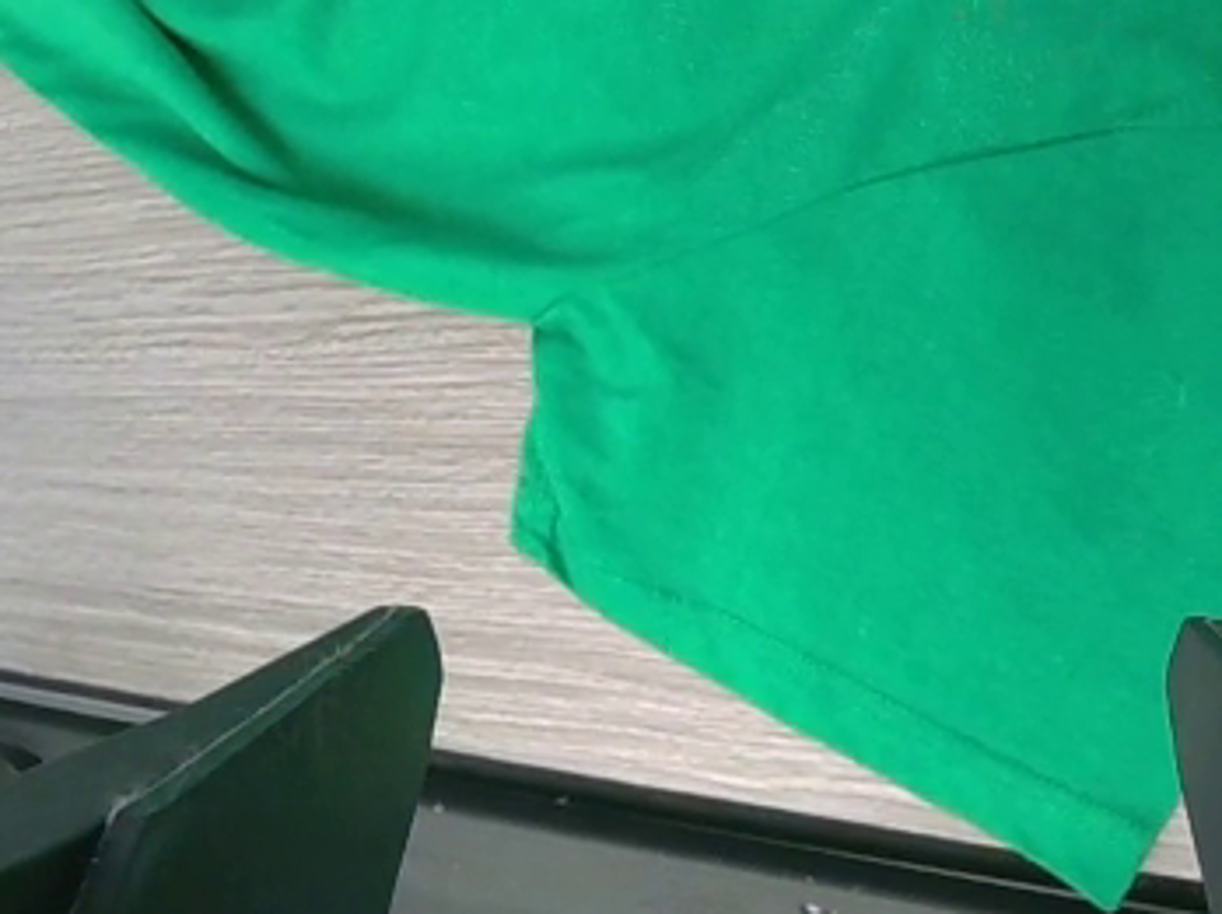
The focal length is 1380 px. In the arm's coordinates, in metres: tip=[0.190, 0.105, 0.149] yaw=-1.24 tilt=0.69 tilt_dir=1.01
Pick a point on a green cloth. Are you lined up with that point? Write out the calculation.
Green cloth: pixel (947, 64)
Where the gripper would land if it went straight down: (1129, 345)
Error right in the image: about -0.039 m
Error up in the image: about 0.050 m
Image right, in the arm's axes = (cos(yaw), sin(yaw)) = (cos(-1.24), sin(-1.24)) = (0.325, -0.946)
Image up, in the arm's axes = (-sin(yaw), cos(yaw)) = (0.946, 0.325)
Move = error right * image right + error up * image up = -0.039 * (0.325, -0.946) + 0.050 * (0.946, 0.325) = (0.035, 0.053) m
Target = tip + move = (0.190, 0.105) + (0.035, 0.053) = (0.225, 0.158) m
Length of the move = sqrt(0.035^2 + 0.053^2) = 0.064 m
Lined up (within 0.02 m)? 0.064 >= 0.02, so no
